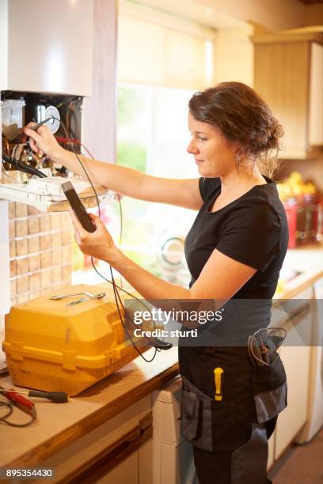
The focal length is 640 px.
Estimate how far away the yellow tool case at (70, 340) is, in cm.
158.6
